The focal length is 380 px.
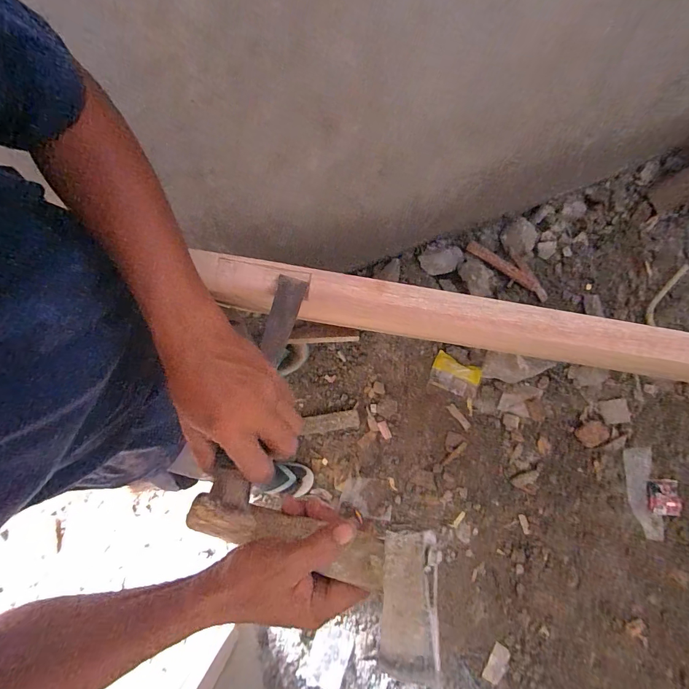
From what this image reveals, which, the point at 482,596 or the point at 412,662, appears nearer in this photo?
the point at 412,662

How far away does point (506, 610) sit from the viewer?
1.041 m

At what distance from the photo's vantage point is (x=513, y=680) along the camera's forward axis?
1.021 metres

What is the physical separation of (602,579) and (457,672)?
48.2 cm

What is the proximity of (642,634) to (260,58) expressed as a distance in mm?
1575

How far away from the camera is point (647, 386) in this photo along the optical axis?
1168 millimetres

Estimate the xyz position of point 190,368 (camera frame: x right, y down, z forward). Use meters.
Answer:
(-0.116, 0.018, 0.285)

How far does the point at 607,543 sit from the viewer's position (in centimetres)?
109.3

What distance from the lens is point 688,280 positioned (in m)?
1.214

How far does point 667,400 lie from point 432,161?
1029 millimetres

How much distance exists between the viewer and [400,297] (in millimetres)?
404

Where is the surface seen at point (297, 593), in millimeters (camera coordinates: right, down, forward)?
(-34, 179, 273)

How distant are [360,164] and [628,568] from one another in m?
1.301

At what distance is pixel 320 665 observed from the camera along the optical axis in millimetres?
984

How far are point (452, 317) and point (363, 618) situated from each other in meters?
1.013

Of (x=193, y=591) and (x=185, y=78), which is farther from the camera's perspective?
(x=185, y=78)

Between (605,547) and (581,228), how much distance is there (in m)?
0.988

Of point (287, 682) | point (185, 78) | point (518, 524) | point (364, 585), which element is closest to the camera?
point (364, 585)

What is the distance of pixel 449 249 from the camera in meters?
1.202

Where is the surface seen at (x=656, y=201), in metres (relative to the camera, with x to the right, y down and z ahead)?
(0.985, -0.451, 1.199)

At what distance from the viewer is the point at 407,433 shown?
1.158 metres

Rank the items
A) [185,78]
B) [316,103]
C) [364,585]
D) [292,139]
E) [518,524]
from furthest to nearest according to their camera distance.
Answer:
[518,524], [292,139], [316,103], [185,78], [364,585]
